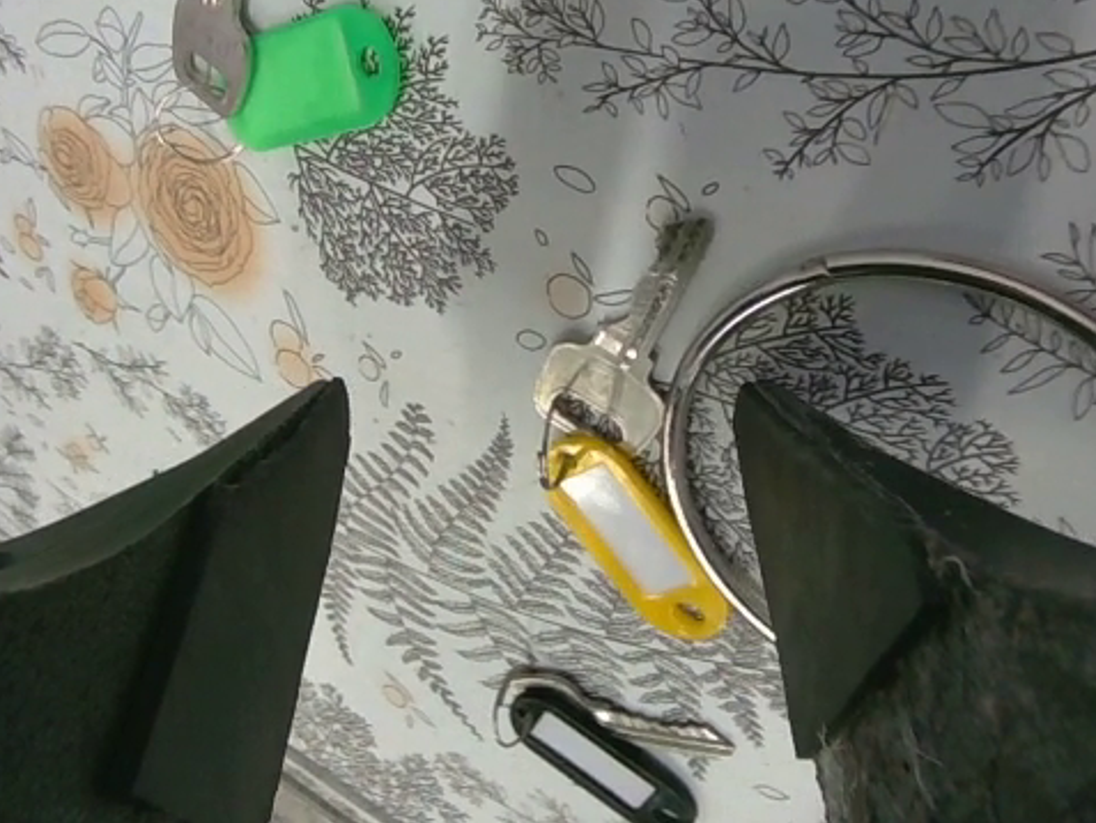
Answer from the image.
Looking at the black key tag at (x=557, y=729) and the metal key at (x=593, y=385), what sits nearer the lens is the metal key.
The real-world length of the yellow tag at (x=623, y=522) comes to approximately 4.8 cm.
